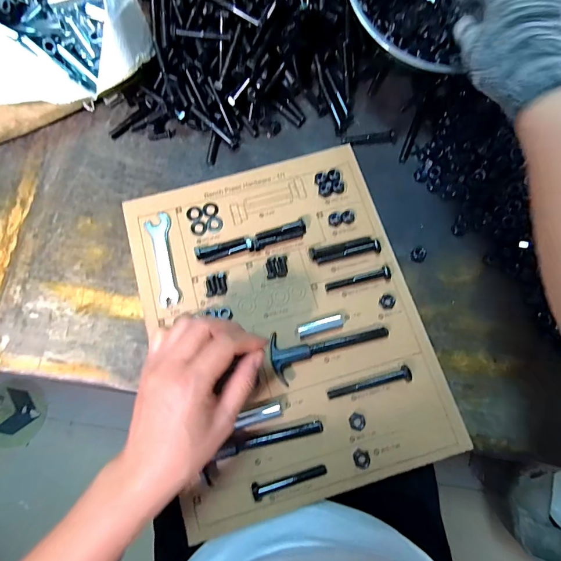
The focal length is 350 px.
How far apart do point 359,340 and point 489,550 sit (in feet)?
3.268

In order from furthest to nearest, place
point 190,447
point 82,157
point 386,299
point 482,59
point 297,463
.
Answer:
point 82,157
point 386,299
point 297,463
point 482,59
point 190,447

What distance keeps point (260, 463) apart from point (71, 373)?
9.06 inches

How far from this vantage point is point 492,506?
94.9 cm

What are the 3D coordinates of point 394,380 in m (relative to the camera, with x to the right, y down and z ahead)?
(0.123, 0.108, 0.375)

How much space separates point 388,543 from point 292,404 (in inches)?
7.81

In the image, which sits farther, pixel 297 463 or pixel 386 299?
pixel 386 299

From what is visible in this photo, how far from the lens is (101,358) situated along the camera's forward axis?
392 mm

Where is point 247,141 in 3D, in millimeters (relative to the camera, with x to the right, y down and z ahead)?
(-43, -183, 459)

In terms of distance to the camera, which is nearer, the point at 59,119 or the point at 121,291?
the point at 121,291

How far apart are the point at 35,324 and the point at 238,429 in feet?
0.884

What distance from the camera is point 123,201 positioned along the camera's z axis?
1.429 ft

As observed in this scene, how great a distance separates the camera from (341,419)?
366 mm

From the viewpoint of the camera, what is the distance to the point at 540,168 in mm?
262

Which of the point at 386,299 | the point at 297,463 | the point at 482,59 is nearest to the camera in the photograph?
the point at 482,59

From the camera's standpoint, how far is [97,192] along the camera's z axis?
1.460ft

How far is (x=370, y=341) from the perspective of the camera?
39.0 cm

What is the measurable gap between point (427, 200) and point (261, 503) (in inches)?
15.42

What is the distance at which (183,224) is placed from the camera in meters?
0.428

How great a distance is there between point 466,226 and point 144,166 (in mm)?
413

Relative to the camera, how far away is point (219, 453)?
341 millimetres

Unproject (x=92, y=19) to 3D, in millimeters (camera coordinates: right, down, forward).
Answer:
(-236, -327, 434)

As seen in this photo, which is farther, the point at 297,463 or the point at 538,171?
the point at 297,463
